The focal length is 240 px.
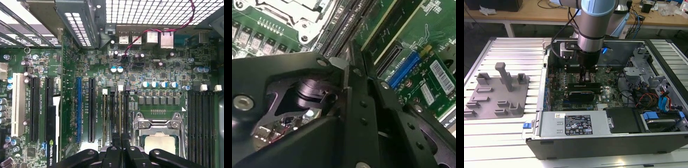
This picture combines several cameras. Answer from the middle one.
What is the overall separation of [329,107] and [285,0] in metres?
0.097

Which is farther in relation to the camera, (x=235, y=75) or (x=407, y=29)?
(x=407, y=29)

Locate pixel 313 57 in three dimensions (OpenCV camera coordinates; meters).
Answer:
(-0.015, -0.013, 0.117)

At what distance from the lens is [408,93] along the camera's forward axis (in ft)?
0.602

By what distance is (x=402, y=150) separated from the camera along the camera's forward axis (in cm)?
8.7

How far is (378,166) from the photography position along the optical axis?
0.233 feet

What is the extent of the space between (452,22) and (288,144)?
16.4 cm

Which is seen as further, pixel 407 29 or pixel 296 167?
pixel 407 29

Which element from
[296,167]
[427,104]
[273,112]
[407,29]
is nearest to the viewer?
[296,167]

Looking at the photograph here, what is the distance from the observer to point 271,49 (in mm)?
194

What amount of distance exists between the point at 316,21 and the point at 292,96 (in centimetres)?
8.7

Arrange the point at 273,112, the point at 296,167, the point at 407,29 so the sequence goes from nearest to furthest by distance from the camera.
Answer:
the point at 296,167, the point at 273,112, the point at 407,29

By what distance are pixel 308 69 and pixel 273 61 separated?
0.016 metres

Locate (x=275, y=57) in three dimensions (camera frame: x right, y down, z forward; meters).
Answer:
(-0.030, -0.011, 0.101)

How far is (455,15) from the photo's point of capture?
7.03 inches

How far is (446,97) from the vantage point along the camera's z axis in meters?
0.145

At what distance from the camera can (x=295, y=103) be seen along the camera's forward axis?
11.1 cm

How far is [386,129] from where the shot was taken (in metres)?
0.104

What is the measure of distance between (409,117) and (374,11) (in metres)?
0.095

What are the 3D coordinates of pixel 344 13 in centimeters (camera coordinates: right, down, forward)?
(0.0, -5.4, 17.8)

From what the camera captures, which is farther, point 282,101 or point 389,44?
point 389,44

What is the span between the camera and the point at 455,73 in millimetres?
153
